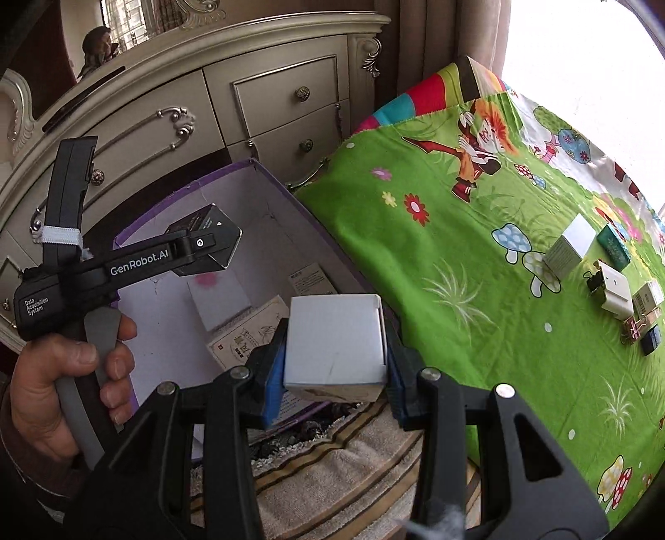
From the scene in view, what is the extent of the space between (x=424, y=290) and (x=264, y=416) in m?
0.164

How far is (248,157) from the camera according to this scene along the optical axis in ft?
1.342

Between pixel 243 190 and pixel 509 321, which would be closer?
pixel 509 321

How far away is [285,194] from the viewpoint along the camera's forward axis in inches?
10.95

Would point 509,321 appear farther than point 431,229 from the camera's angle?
No

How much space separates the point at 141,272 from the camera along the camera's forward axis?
10.4 cm

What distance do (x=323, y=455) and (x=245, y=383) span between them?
0.318ft

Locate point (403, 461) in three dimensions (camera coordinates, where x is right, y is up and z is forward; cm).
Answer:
(4.0, -12.2, 11.3)

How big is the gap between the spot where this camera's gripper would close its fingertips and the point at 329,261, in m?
0.140

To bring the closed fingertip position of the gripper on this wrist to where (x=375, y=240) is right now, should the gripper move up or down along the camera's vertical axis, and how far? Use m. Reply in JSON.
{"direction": "up", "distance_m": 0.051}

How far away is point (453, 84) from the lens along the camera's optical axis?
29.6cm

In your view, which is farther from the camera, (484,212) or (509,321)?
(484,212)

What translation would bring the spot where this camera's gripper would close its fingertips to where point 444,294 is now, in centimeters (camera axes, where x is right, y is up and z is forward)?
(8.8, 0.6, 6.9)

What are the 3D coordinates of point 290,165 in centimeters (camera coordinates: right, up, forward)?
(-9.0, 18.0, 47.3)

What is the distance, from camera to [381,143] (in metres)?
0.278

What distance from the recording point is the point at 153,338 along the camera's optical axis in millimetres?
261

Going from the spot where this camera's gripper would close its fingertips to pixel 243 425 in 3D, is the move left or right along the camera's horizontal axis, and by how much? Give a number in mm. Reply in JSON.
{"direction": "left", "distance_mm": 29}

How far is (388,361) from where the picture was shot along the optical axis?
3.57 inches

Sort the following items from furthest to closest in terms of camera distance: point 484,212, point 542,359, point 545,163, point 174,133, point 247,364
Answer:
point 545,163
point 174,133
point 484,212
point 542,359
point 247,364

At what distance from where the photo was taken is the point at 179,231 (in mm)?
117

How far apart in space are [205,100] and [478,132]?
435mm

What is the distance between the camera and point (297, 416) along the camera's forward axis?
0.480 ft

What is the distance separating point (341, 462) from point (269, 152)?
456 millimetres

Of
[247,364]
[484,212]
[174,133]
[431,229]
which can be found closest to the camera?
[247,364]

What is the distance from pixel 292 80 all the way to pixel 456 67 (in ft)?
0.881

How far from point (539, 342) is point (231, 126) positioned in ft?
1.622

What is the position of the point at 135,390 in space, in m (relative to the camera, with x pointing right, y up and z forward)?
(-0.190, -0.125, 0.161)
